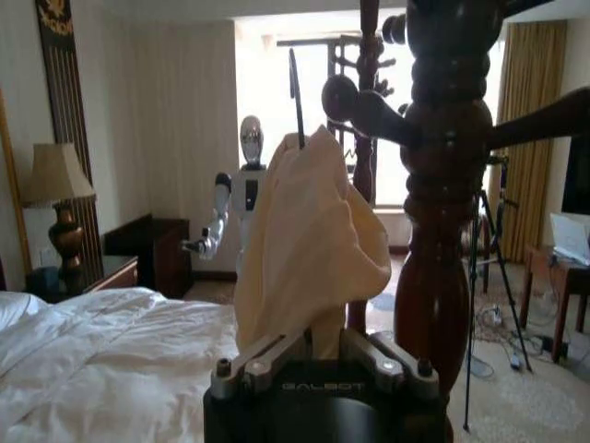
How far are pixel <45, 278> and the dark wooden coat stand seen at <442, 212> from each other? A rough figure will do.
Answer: 2.6 m
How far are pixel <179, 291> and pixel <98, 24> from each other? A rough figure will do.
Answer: 2.2 m
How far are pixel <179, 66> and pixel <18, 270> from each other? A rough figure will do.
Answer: 2.2 m
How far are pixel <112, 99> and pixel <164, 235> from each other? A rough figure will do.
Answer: 1.2 m
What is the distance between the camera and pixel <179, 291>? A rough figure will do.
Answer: 3.5 m
